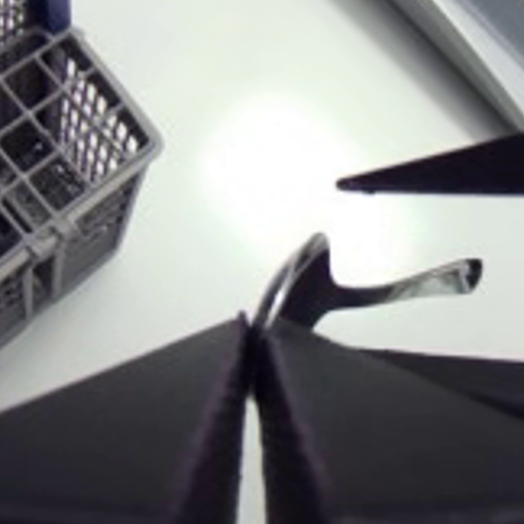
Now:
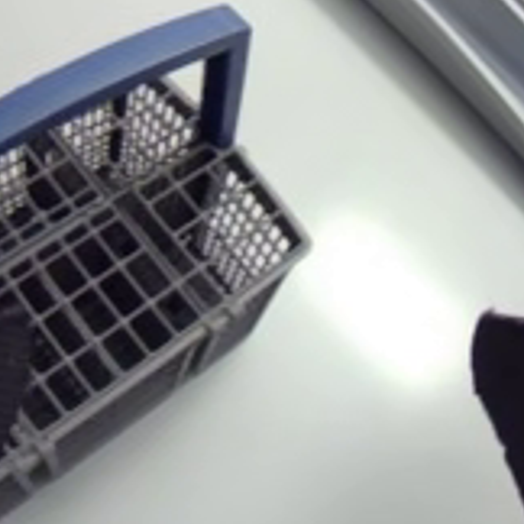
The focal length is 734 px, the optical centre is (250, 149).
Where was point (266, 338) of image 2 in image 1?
[137, 251]
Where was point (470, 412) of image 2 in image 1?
[378, 334]
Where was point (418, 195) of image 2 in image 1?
[315, 85]
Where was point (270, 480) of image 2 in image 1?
hidden
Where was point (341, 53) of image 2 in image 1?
out of view
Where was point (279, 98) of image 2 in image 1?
out of view
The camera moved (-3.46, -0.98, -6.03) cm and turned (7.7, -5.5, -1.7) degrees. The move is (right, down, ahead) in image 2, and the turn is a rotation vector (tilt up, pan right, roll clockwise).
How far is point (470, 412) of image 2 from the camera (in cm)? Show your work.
Same point in image 1: (378, 334)
Lens distortion: too large to triangulate
Depth: about 42.7 cm
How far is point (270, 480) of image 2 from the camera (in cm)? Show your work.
Same point in image 1: hidden, so can't triangulate
Depth: about 38.3 cm
